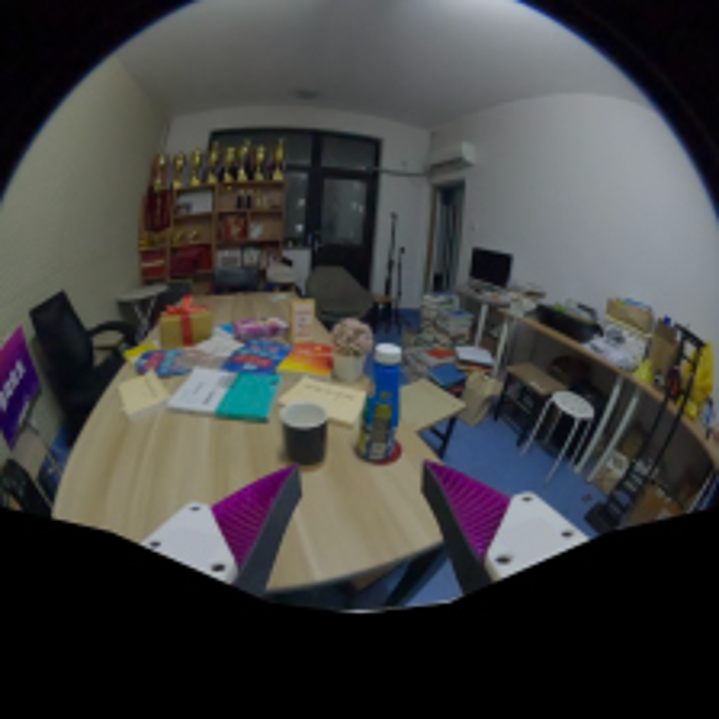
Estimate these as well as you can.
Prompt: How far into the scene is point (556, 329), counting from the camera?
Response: It's 1.5 m away.

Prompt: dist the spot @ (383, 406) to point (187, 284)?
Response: Best guess: 3.2 m.

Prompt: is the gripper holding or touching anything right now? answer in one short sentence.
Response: no, the gripper is open and isn't holding anything.

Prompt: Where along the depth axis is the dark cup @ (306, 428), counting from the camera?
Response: Estimated at 0.4 m.

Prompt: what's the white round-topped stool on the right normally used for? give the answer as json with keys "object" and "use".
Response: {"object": "stool", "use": "sitting on"}

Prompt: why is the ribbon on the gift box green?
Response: it's not green, it's red.

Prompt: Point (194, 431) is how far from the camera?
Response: Around 0.5 m.

